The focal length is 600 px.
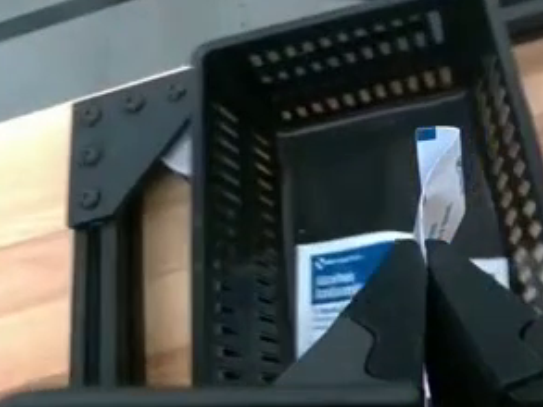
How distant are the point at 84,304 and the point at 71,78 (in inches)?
56.11

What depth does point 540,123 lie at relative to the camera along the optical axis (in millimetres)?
223

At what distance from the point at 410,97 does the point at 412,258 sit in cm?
15.7

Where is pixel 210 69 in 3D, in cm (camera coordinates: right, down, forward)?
(-2.2, -5.0, 22.6)

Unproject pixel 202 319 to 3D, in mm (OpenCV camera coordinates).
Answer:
(-20, 34, 188)

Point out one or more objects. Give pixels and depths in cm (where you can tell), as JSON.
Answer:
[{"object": "black slotted basket", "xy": [351, 30], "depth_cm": 21.5}, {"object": "small white packet", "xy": [441, 178]}]

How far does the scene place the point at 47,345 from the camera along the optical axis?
0.267m

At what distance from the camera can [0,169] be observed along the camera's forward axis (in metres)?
0.311

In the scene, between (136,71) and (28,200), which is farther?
(136,71)

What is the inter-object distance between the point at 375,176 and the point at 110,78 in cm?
137.7

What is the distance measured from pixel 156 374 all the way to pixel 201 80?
11.4cm

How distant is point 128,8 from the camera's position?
1582mm

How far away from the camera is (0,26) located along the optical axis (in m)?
1.734

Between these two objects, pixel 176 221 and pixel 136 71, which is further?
pixel 136 71

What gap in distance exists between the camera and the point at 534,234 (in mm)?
173

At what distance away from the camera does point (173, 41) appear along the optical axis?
4.872ft

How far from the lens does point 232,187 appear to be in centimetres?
22.2

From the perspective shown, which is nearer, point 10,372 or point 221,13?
point 10,372
